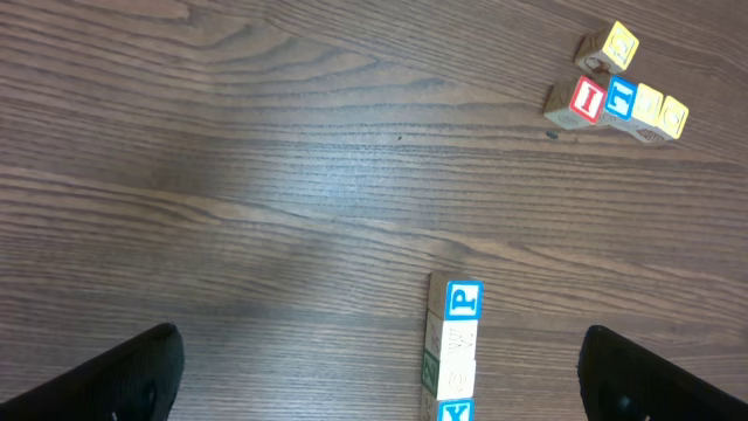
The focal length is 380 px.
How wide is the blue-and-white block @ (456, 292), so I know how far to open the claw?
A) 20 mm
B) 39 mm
B) 39 mm
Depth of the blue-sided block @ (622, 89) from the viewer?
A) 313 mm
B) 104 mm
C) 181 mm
A) 313 mm
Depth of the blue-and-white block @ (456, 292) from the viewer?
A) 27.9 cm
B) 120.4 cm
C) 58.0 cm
A) 27.9 cm
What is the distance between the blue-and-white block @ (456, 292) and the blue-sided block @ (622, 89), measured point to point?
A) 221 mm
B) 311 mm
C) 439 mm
A) 221 mm
